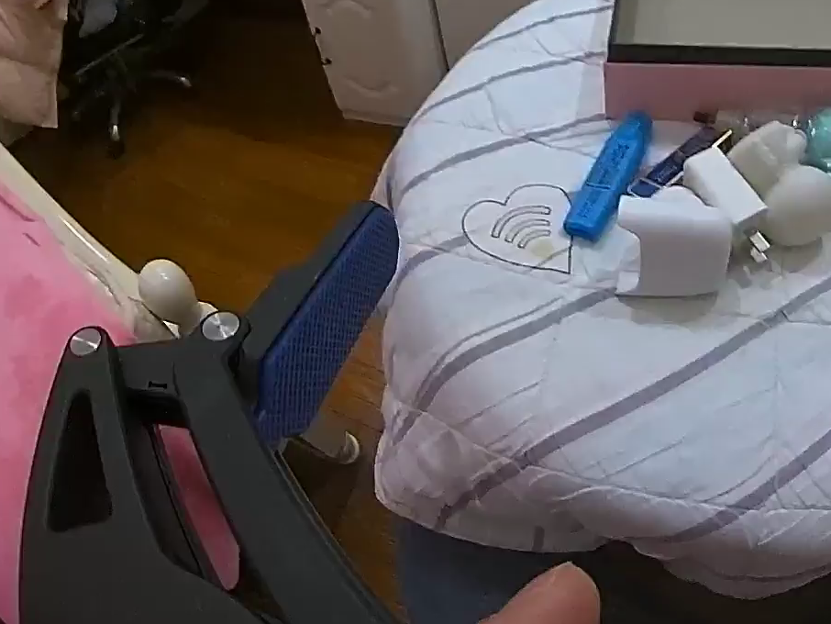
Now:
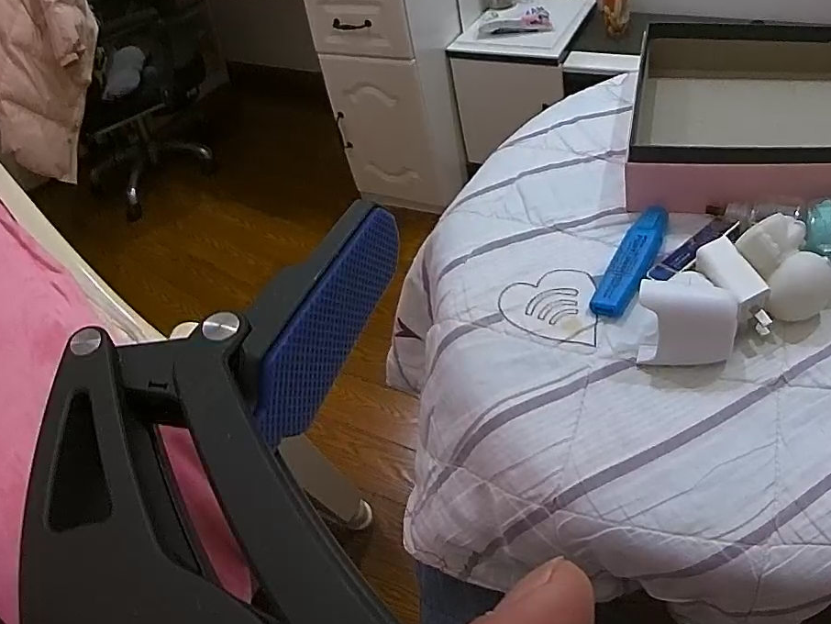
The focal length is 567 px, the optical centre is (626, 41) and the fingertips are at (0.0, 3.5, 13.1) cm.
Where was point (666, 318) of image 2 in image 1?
[649, 242]
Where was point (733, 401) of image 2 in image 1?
[726, 339]
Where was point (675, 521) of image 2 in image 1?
[660, 481]
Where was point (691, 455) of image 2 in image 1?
[678, 402]
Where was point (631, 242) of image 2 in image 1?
[610, 153]
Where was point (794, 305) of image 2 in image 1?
[794, 227]
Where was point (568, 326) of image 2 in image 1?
[539, 250]
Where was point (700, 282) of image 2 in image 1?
[688, 199]
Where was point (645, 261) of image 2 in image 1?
[626, 174]
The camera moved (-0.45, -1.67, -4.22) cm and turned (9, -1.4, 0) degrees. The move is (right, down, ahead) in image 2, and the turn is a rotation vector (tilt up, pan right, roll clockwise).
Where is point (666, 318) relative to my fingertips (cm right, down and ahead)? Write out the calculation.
Same point in image 1: (649, 242)
Lens distortion: too large to triangulate
Estimated depth ≈ 27.4 cm
Right of the camera ≈ 2.1 cm
Down from the camera ≈ 14.7 cm
Offset = (right, down, depth) - fingertips = (2.1, 14.7, 27.4) - (0.0, 3.5, 13.1) = (2.1, 11.2, 14.3) cm
If I closed now, would that point be between the fingertips? no
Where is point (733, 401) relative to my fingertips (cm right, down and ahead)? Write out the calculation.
Same point in image 1: (726, 339)
Lens distortion: too large to triangulate
Estimated depth ≈ 25.8 cm
Right of the camera ≈ 5.8 cm
Down from the camera ≈ 19.5 cm
Offset = (right, down, depth) - fingertips = (5.8, 19.5, 25.8) - (0.0, 3.5, 13.1) = (5.8, 16.0, 12.7) cm
If I closed now, would that point be between the fingertips? no
